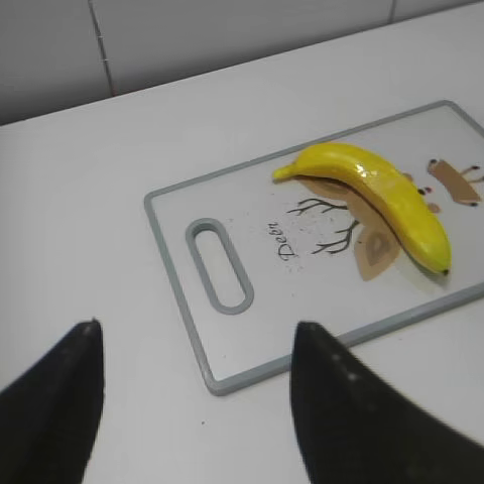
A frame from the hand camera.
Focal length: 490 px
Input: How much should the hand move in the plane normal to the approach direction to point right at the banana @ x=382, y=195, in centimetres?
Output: Move the gripper 17.4 cm to the right and 5.9 cm down.
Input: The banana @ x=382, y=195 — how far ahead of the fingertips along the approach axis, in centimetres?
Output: 33.7 cm or so.
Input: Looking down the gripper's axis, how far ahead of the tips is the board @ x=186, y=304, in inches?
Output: 11.4 in along the approach axis.
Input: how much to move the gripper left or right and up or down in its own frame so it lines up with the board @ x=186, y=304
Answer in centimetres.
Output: The in-plane displacement from the gripper axis to the board @ x=186, y=304 amounts to 0.6 cm to the left and 14.7 cm down.
